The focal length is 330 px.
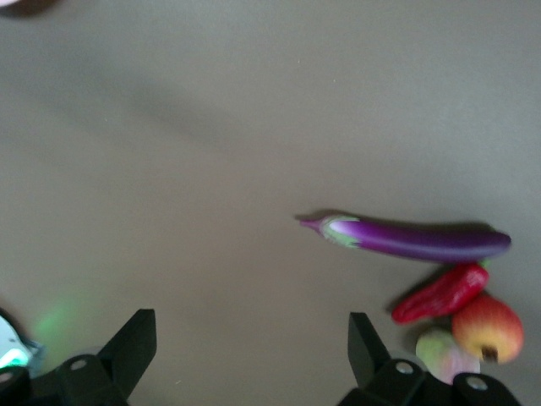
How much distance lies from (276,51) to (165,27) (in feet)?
0.413

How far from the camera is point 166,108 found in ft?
1.281

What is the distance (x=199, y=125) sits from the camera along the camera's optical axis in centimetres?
39.4

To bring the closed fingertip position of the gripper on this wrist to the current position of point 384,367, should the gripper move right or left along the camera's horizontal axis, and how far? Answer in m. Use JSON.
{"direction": "right", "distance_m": 0.047}

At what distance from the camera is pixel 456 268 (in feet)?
1.345

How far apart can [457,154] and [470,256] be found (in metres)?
0.122

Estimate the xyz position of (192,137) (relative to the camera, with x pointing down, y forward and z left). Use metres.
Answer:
(-0.085, 0.400, 0.099)

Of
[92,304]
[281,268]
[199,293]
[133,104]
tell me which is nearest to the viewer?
[133,104]

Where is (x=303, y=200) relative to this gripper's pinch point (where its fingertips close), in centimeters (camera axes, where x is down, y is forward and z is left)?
(-6.9, 25.2, -4.8)

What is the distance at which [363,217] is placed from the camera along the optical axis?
16.37 inches

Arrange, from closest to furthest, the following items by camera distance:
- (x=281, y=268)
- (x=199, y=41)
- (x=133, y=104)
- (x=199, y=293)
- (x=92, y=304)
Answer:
(x=199, y=41) < (x=133, y=104) < (x=281, y=268) < (x=199, y=293) < (x=92, y=304)

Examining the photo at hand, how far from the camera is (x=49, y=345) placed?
1.861 ft

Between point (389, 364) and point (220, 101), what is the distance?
1.114 feet

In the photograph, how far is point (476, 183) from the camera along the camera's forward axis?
38.3 centimetres

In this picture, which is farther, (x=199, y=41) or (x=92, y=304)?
(x=92, y=304)

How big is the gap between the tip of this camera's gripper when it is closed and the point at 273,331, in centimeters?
35.8

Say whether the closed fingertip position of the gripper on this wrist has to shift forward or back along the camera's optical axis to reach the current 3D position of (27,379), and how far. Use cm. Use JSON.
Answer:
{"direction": "back", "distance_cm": 6.4}

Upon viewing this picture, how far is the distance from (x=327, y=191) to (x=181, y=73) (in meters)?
0.221

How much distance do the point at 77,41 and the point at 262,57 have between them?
0.705 feet

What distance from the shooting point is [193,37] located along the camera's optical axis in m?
0.358

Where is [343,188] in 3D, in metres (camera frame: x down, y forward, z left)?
(-0.023, 0.404, -0.087)

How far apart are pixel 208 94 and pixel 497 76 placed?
0.312 metres

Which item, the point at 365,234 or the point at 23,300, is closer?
the point at 365,234

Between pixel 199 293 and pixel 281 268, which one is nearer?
pixel 281 268

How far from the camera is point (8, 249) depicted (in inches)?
19.59

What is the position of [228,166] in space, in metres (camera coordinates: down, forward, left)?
(-0.050, 0.409, 0.055)

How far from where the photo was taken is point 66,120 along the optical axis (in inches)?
16.13
